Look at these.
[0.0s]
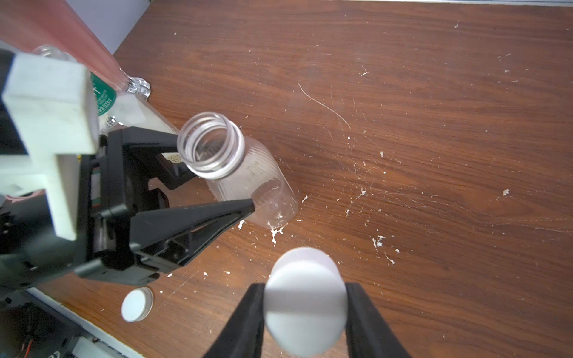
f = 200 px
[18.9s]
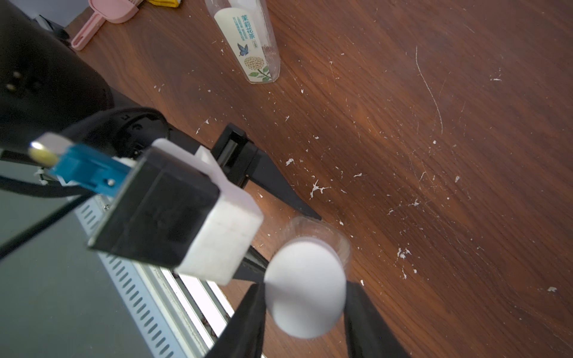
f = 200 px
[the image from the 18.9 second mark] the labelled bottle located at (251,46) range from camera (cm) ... 26.7
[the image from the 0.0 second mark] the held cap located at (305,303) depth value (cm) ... 9.1
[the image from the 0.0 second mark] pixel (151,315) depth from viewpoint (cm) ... 28.9
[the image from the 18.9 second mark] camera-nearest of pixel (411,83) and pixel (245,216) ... pixel (245,216)
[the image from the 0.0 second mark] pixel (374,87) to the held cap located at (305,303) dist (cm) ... 38.8
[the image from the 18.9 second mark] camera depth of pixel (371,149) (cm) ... 31.3
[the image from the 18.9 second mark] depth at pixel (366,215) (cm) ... 29.7
